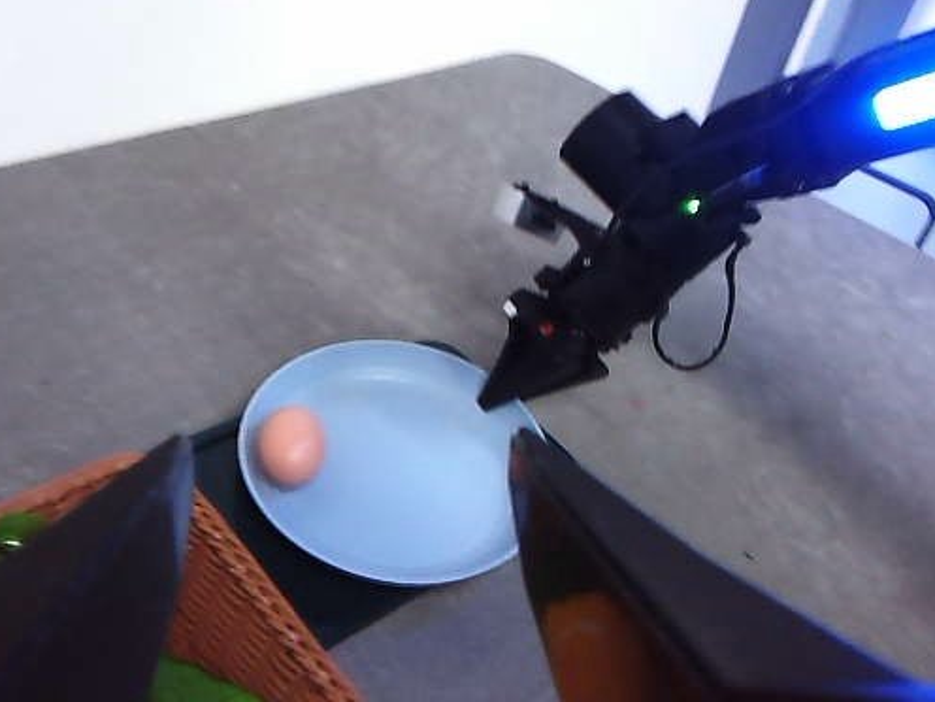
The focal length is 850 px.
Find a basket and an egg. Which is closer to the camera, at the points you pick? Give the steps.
Basket: pixel (217, 608), depth ≈ 43.1 cm
Egg: pixel (289, 444), depth ≈ 53.4 cm
Compare the depths: 43.1 < 53.4
Closer to the camera: basket
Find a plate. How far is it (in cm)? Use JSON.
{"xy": [415, 474], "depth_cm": 56.5}
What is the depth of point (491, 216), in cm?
85.6
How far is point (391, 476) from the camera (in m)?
0.56
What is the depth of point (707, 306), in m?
0.78
